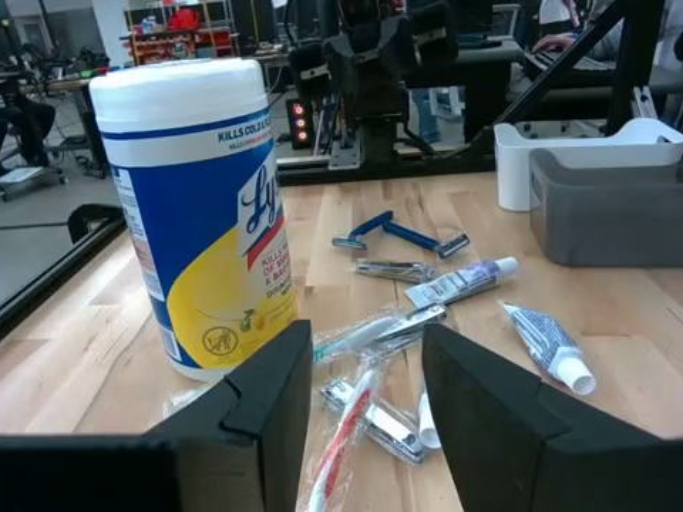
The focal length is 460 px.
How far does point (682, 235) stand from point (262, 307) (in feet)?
1.020

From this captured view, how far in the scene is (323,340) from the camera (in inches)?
11.61

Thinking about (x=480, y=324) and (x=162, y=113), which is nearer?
(x=162, y=113)

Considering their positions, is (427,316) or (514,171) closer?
(427,316)

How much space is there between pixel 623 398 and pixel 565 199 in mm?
164

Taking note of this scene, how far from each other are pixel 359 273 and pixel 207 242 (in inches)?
6.38

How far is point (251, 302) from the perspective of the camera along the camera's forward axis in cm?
24.0

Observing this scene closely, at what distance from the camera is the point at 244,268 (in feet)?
0.752

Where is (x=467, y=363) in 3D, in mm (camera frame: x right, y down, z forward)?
(23, 19, 83)

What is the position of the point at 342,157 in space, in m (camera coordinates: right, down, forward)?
(0.000, -0.128, 0.598)

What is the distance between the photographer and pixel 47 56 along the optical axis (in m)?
3.175

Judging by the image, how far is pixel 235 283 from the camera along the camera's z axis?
0.231 meters

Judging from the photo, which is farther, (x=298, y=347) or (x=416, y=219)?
(x=416, y=219)

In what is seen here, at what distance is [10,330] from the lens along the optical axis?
346 millimetres

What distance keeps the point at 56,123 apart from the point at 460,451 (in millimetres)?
4118

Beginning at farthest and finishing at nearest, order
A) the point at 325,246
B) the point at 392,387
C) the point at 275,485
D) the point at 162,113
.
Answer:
1. the point at 325,246
2. the point at 392,387
3. the point at 162,113
4. the point at 275,485

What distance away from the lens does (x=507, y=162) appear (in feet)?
1.520

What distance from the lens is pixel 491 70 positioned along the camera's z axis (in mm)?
724

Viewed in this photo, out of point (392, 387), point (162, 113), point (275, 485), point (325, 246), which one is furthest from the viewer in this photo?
point (325, 246)

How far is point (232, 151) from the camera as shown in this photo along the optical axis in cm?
20.1

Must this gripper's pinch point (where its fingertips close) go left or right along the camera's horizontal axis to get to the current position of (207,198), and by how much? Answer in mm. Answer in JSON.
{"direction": "left", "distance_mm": 67}

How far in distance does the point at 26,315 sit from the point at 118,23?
3461 millimetres

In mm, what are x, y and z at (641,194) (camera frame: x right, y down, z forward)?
(217, -45, 339)

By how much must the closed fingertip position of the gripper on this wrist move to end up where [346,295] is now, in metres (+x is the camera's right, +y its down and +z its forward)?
(-0.003, 0.008, 0.225)

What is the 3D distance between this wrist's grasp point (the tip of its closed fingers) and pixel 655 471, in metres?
0.071

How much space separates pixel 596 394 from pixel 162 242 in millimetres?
234

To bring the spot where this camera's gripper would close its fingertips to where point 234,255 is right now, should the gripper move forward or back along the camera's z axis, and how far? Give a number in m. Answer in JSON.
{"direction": "forward", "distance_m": 0.114}
